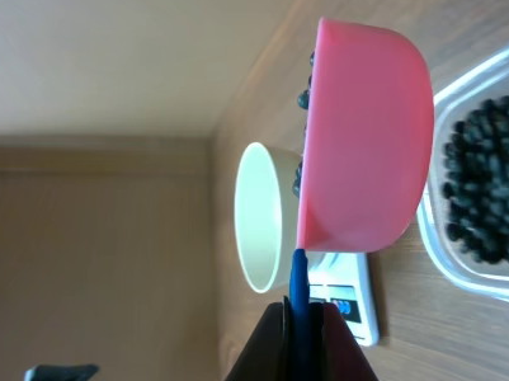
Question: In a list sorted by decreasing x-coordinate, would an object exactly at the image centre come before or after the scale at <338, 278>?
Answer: after

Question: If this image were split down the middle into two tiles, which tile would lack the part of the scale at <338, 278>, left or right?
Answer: left

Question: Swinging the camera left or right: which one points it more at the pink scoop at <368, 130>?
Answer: right

